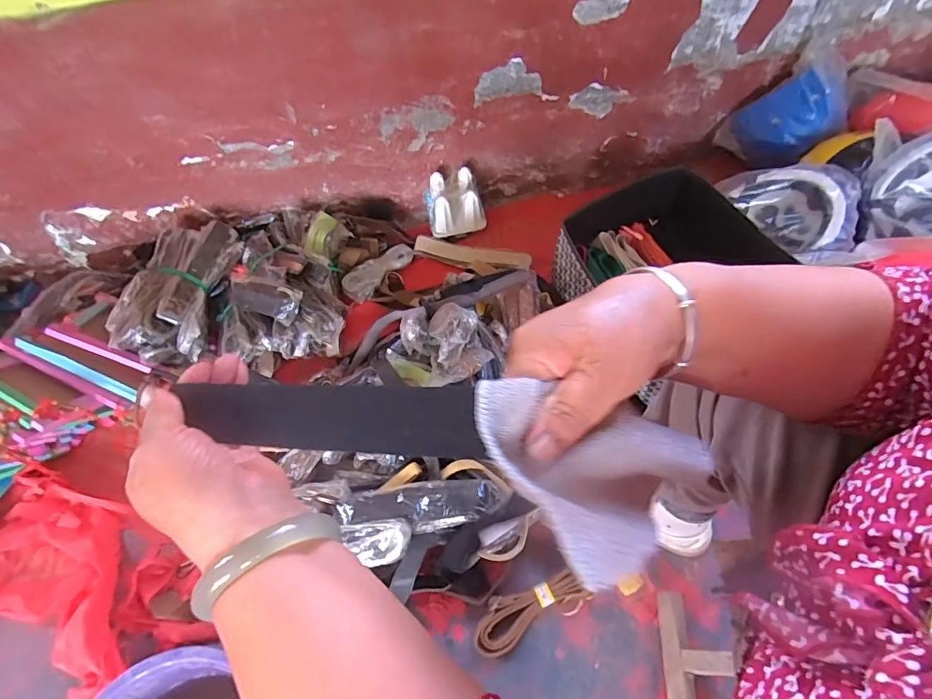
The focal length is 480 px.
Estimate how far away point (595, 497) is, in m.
0.20
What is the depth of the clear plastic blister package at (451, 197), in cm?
105.6
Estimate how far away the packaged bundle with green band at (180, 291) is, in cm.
89.2
